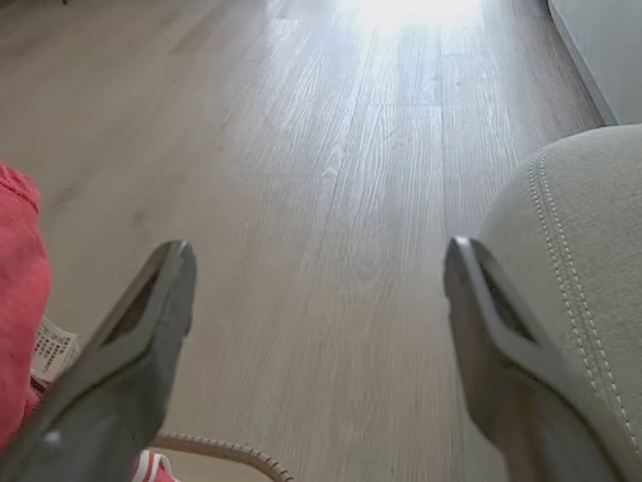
Input: Going by depth from the camera, is point x=18, y=15 the nearer one relative to point x=492, y=179? (Y/N)
Output: N
Input: Which one is farther, camera-wise: point x=364, y=332 or point x=603, y=305?
Output: point x=364, y=332
Input: Do you think point x=188, y=416 or point x=577, y=305 is closer to the camera?
Output: point x=577, y=305
Input: Checking: how far is point x=345, y=434 from my camera right now? A rough figure will do.
Output: 27 inches
Input: how far apart point x=345, y=434 and point x=18, y=15
A rough figure will do.
Output: 79 inches
